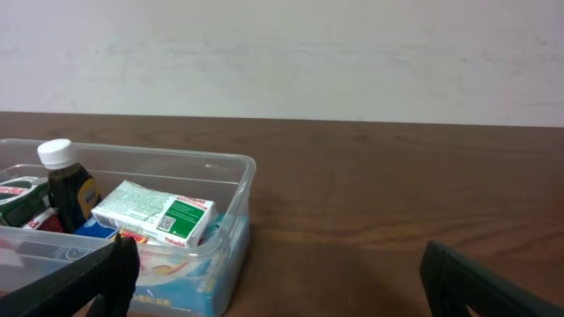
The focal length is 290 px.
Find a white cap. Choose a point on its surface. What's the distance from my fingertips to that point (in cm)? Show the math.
Where the fingertips would meet: at (278, 262), depth ≈ 9.5 cm
White cap: at (55, 151), depth ≈ 27.3 cm
Ahead = object depth − fingertip depth = 27.3 − 9.5 = 17.8 cm
Right of the fingertips ≈ -21.5 cm
Down from the fingertips ≈ -4.1 cm
Distance = √(ahead² + right² + down²) = √(17.8² + (-21.5)² + (-4.1)²) = 28.2 cm
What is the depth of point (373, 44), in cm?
52.5
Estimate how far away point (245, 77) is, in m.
0.58
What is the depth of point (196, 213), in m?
0.27
